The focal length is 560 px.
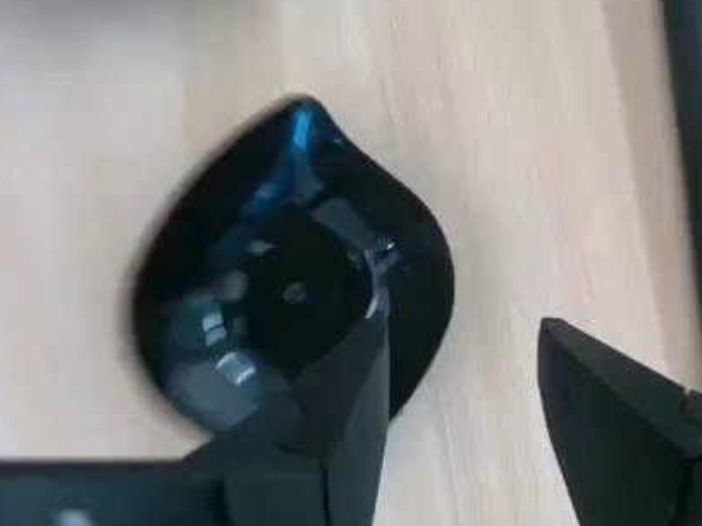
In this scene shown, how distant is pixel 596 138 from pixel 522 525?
148 millimetres

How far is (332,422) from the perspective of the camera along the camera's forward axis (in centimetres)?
6.6

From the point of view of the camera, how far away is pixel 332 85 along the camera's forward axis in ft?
0.629

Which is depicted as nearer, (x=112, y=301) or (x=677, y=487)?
(x=677, y=487)

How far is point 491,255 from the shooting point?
0.199m

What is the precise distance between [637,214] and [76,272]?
7.98 inches

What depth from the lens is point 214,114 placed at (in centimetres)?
18.7

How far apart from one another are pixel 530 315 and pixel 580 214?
44 millimetres

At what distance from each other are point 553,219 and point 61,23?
0.596ft

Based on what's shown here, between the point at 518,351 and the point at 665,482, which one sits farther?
the point at 518,351

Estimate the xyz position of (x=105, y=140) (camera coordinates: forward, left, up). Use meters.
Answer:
(0.184, 0.078, 0.040)

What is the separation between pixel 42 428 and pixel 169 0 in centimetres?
14.3

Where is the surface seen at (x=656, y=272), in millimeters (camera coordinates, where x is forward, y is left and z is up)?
(210, -122, -4)

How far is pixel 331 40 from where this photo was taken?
194 mm

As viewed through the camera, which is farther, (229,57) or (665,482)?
(229,57)

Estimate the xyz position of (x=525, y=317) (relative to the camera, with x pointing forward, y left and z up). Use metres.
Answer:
(0.202, -0.065, -0.020)

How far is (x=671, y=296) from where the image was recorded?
0.687 feet

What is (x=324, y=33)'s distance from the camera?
194 mm

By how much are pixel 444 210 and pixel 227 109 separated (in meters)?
0.081

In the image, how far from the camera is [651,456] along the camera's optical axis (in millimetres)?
63

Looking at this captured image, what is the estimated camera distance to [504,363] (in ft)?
0.656
